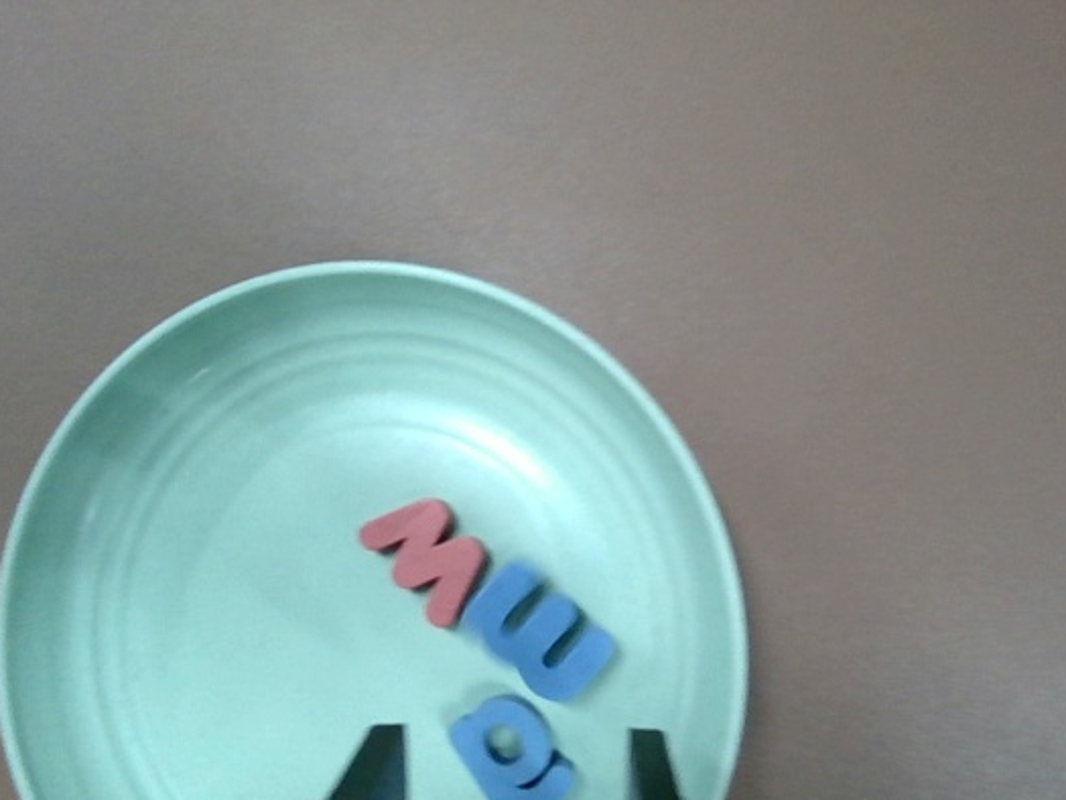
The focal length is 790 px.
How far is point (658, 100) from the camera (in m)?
0.219
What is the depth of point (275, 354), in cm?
21.6
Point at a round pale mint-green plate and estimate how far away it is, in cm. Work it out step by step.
Position in the image: (204, 640)
Endpoints: (29, 484), (738, 745)
Span in pixels = sqrt((738 - 29)**2 + (745 - 484)**2) = 756 px
True span ~ 19.7 cm
Depth = focal length * true span / span in pixels = 790 * 19.7 / 756 = 20.6 cm
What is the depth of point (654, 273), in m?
0.218
